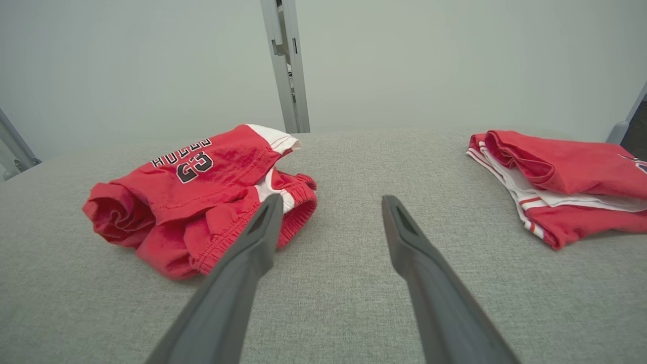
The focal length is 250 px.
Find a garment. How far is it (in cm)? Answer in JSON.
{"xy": [174, 211], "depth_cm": 20.3}
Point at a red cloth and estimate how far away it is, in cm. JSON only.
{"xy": [567, 167], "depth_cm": 23.2}
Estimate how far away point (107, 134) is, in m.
0.81
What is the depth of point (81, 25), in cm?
62.9
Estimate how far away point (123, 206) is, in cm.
19.7
